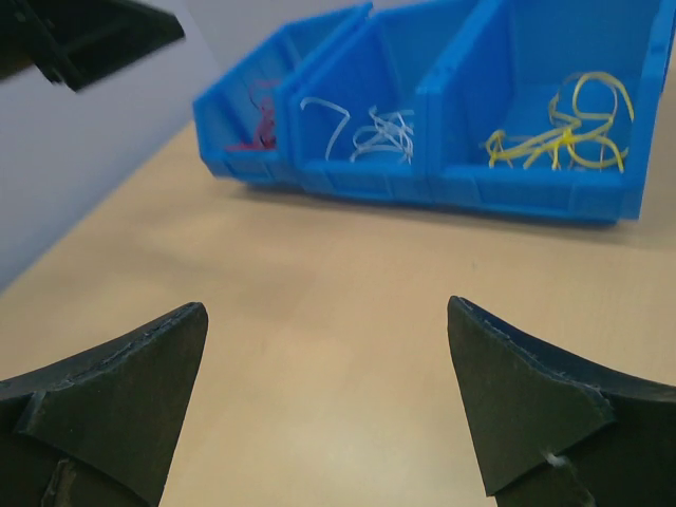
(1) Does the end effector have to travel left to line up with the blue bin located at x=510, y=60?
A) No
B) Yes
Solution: A)
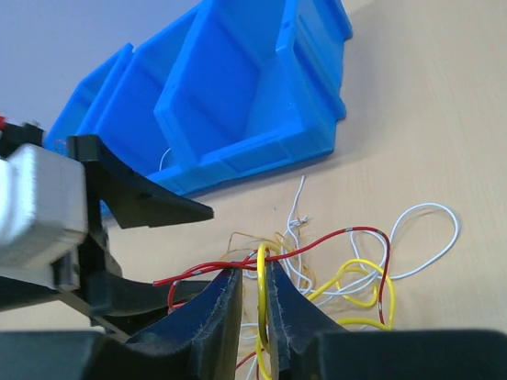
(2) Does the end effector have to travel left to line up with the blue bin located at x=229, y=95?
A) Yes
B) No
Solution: A)
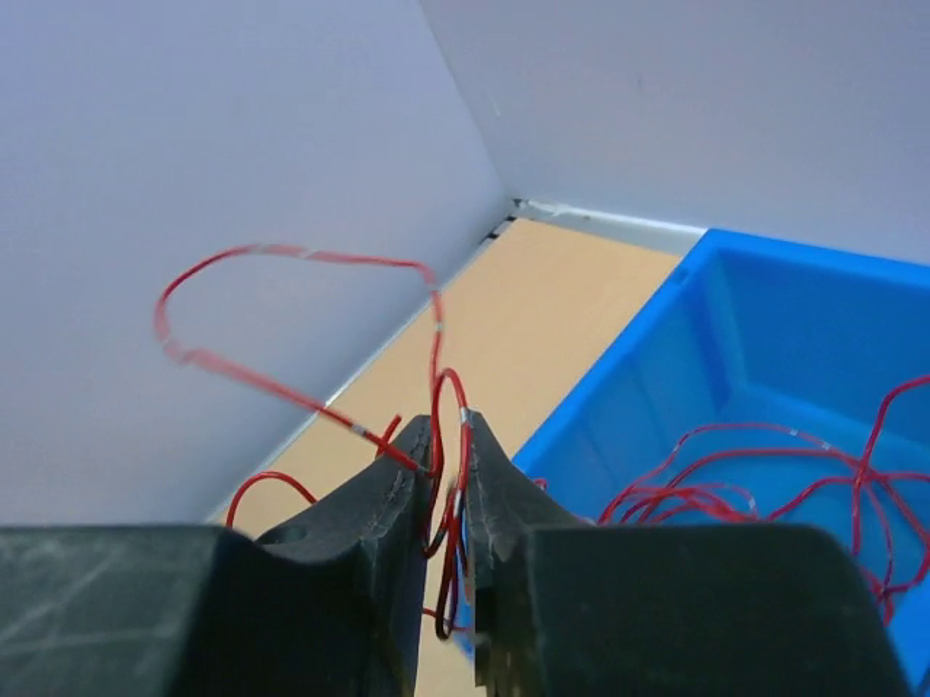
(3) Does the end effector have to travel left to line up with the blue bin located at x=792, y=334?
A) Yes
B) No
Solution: B)
